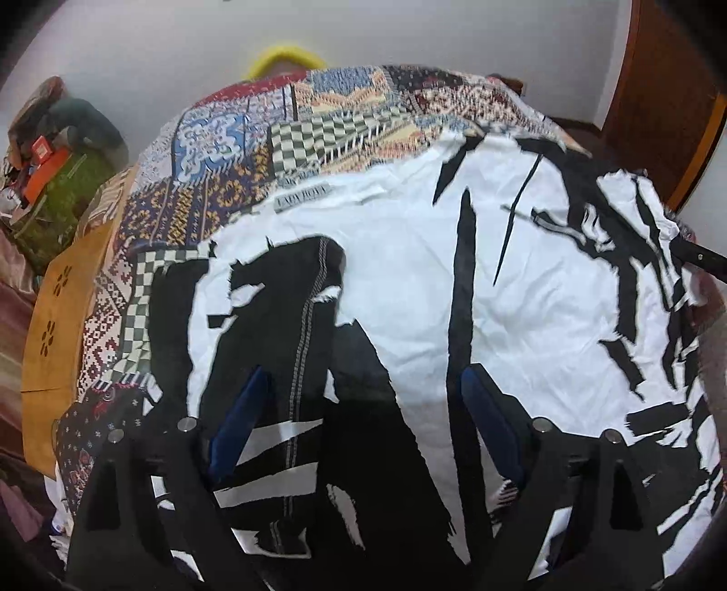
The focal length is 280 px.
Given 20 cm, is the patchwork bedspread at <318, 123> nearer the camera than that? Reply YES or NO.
NO
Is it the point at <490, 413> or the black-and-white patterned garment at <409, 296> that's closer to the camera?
the point at <490, 413>
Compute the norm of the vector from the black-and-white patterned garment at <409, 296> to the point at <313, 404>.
about 7.0 cm
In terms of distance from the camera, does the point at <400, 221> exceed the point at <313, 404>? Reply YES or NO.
YES
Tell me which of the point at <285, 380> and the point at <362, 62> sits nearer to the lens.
the point at <285, 380>
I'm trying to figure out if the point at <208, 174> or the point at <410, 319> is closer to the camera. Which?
the point at <410, 319>
